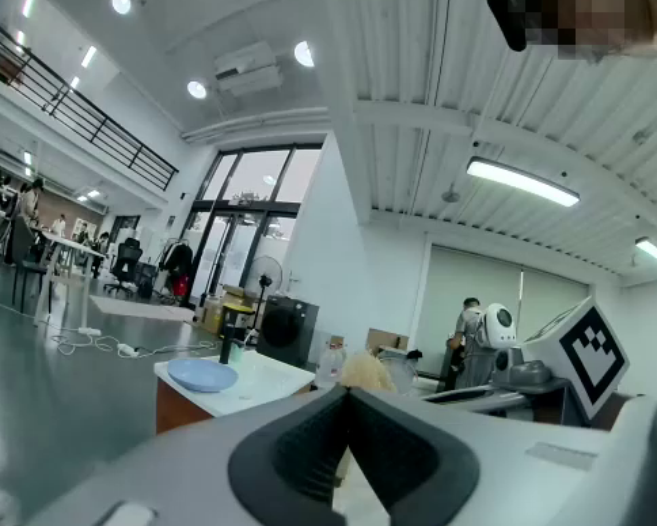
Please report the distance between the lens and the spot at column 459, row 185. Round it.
about 6 feet
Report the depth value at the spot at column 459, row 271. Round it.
about 10 feet
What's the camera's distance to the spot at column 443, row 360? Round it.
about 8 feet
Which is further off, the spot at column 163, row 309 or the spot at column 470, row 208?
the spot at column 163, row 309
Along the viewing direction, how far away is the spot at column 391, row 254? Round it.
about 10 feet
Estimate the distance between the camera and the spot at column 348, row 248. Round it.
about 11 feet
